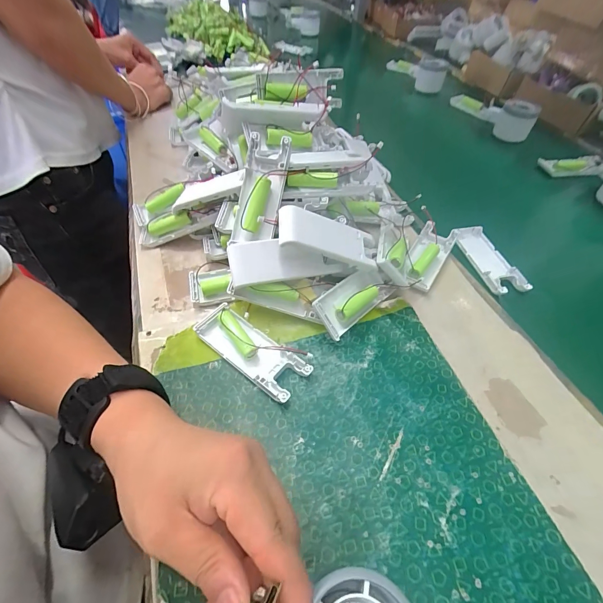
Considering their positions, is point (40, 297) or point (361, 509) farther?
point (40, 297)

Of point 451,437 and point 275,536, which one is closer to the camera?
point 275,536

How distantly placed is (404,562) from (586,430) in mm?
175

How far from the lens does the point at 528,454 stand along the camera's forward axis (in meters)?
0.239

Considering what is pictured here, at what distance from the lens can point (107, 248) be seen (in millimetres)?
487

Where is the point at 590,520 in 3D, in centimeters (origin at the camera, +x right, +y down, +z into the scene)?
(19.0, 14.4, 21.4)

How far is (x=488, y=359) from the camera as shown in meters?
0.287

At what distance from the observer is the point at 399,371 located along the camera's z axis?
0.279m

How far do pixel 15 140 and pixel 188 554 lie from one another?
1.579 ft

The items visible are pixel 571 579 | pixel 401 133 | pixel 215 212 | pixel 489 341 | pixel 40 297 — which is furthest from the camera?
pixel 401 133

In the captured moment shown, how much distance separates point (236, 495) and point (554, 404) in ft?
0.860

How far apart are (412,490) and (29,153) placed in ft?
1.766

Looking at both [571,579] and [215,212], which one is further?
[215,212]

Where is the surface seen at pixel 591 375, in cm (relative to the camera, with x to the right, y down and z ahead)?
(48.2, 12.2, 54.3)

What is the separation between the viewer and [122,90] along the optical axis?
51.5 centimetres

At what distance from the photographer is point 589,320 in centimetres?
54.0

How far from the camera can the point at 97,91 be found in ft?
1.567

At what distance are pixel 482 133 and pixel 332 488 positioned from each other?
0.716 meters

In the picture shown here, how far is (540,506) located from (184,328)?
0.301 meters

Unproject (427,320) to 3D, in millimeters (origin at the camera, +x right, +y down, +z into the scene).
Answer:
(120, 18, 312)

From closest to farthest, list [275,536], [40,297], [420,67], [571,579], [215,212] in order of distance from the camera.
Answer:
[275,536], [571,579], [40,297], [215,212], [420,67]

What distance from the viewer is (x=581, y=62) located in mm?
617

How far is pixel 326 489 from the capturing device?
0.223 metres
